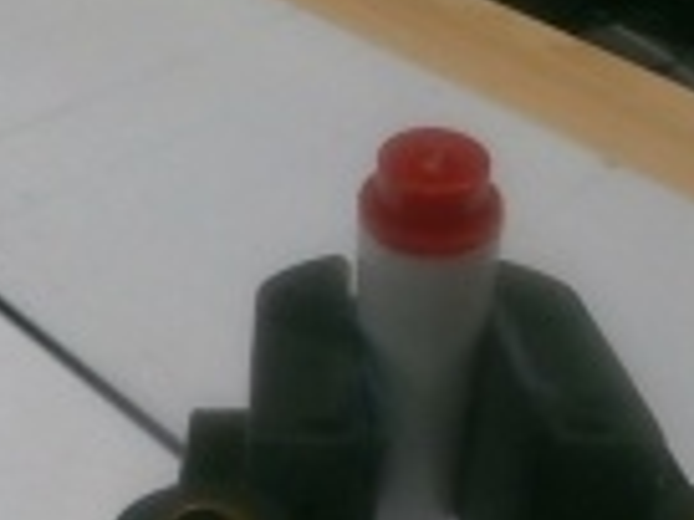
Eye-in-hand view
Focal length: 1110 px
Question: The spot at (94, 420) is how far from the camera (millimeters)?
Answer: 218mm

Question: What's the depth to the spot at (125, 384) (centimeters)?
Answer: 23.0cm

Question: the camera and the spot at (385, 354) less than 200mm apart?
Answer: yes

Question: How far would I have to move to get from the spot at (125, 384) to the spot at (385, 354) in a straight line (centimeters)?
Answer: 14.8cm

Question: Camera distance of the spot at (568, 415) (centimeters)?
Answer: 7.7cm

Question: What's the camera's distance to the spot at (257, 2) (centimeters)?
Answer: 38.0cm

